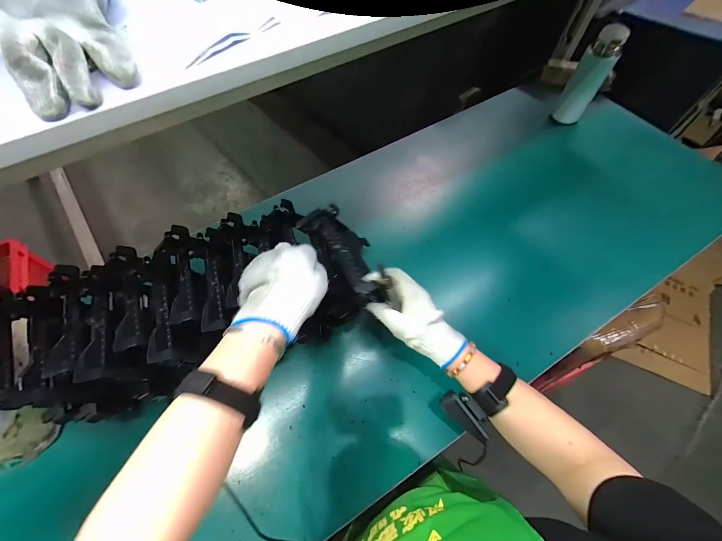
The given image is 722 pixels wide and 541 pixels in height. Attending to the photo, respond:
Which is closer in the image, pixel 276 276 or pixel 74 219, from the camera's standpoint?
pixel 276 276

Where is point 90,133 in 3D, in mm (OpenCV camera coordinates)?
(-215, -109, 243)

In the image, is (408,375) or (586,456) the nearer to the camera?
(586,456)

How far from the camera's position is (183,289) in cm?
45.1

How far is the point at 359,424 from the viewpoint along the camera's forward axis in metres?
0.480

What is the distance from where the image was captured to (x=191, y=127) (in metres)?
1.942

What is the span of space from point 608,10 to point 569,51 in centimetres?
10.3

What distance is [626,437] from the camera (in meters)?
1.258

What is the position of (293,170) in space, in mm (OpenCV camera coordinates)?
(-335, -498, 1517)

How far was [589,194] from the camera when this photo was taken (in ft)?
2.087

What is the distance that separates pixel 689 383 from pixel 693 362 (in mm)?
168

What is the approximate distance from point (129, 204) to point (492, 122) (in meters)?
2.068

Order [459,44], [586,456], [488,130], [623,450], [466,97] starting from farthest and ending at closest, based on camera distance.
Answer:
[623,450] → [466,97] → [459,44] → [488,130] → [586,456]

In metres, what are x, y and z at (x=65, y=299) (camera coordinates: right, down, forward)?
(-0.436, 0.043, 0.450)

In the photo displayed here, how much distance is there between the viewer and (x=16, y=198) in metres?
1.825

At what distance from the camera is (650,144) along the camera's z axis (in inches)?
23.98

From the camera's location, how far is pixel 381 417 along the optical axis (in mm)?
488

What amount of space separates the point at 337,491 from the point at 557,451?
30.1 cm

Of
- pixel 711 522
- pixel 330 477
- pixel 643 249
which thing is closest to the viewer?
pixel 711 522

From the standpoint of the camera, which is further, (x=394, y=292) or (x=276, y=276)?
(x=394, y=292)

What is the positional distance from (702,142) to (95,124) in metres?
2.116

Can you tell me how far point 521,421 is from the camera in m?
0.378

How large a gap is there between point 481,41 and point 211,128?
5.510 ft
